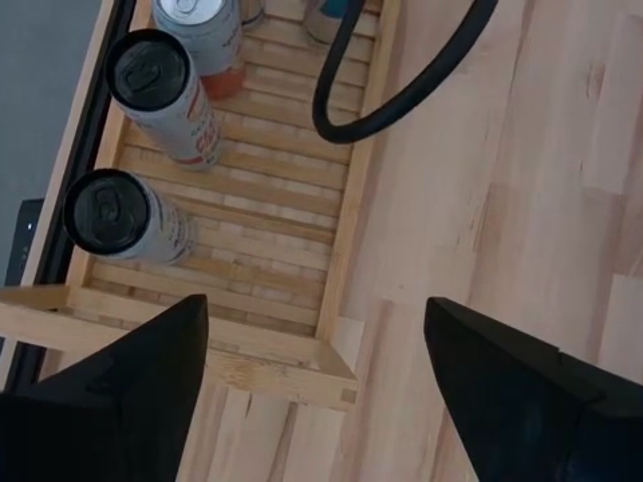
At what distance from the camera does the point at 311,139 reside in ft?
1.417

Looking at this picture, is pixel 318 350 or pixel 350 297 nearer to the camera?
pixel 318 350

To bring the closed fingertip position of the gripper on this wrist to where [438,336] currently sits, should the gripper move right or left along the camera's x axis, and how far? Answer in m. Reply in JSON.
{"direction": "right", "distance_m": 0.025}

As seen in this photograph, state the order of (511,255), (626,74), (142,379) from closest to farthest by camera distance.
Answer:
(142,379) < (511,255) < (626,74)

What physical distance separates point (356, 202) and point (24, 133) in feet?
3.894

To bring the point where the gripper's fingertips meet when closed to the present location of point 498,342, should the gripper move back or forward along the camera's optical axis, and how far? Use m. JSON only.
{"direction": "back", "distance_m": 0.028}

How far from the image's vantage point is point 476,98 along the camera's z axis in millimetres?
454

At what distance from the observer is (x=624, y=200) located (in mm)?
459

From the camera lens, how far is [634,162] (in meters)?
0.464

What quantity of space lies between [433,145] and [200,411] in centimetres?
34.6

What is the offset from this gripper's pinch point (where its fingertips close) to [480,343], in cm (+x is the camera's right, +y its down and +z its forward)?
(2.9, 0.0, -2.4)

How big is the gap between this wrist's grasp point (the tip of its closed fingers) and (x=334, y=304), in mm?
300

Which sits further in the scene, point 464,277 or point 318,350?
point 464,277

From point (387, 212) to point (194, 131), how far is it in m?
0.203

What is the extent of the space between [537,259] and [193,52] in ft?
1.220

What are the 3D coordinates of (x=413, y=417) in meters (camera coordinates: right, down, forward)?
(0.087, 0.169, 0.420)

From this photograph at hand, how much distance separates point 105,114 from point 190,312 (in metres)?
0.393

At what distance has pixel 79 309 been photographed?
14.96 inches

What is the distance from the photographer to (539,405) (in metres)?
0.071

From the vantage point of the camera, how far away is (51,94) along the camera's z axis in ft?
3.881

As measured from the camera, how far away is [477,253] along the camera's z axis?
17.32 inches

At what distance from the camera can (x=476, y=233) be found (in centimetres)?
44.2

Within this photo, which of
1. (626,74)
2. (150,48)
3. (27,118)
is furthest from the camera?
(27,118)

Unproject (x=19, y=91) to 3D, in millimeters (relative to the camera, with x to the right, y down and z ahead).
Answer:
(-870, -431, 1179)

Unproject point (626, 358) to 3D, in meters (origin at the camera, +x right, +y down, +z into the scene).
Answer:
(0.298, 0.115, 0.445)

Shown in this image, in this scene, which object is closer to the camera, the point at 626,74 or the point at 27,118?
the point at 626,74
